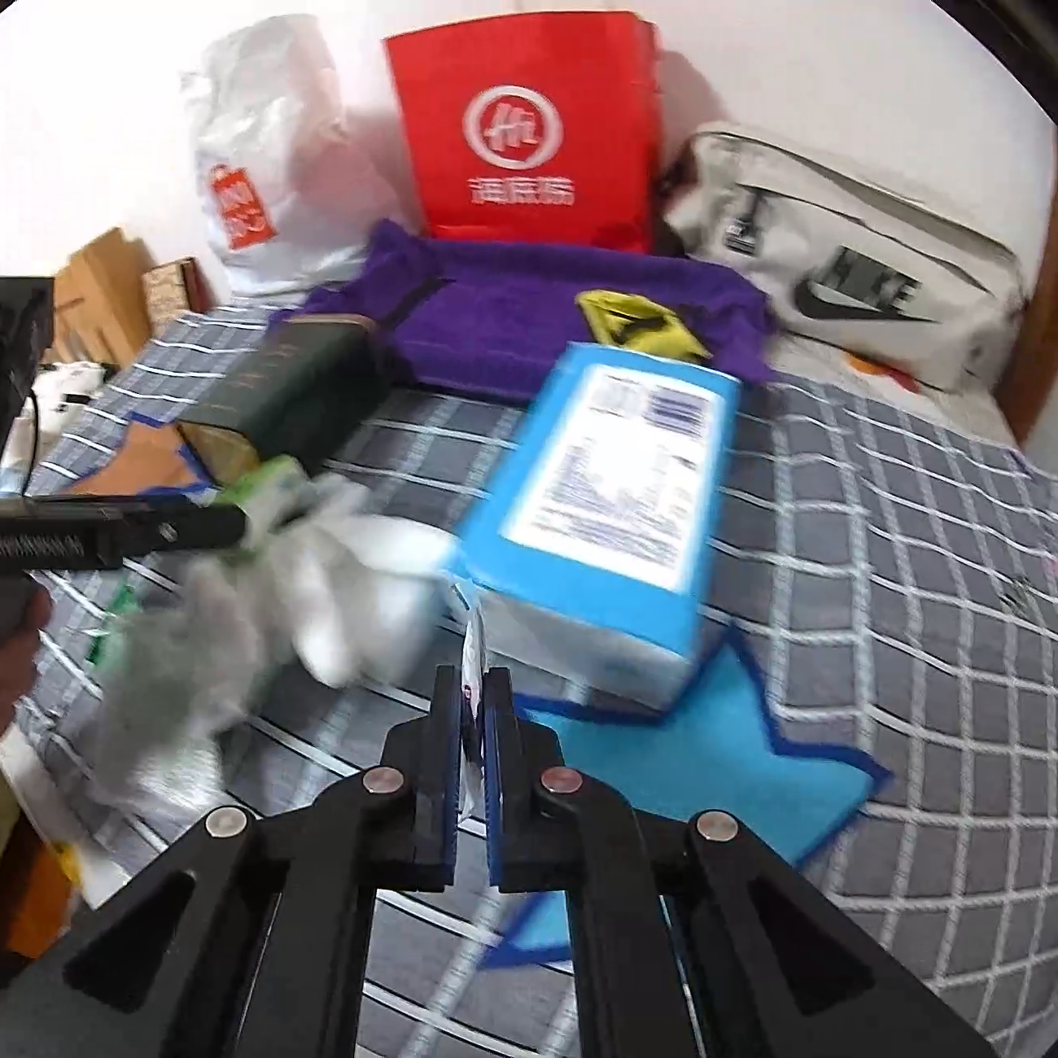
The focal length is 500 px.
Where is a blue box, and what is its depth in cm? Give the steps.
Pixel: (585, 548)
Edge pixels: (488, 496), (707, 541)
Span in the image = √((707 - 488)² + (541 - 496)²) = 224 px
True span ≈ 8.3 cm
Distance from the camera = focal length · true span / span in the image = 500 · 8.3 / 224 = 18.5 cm
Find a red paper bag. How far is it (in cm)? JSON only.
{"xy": [491, 148], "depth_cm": 34.1}
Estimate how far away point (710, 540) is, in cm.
16.6
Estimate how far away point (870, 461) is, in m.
0.247
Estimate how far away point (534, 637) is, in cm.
17.9
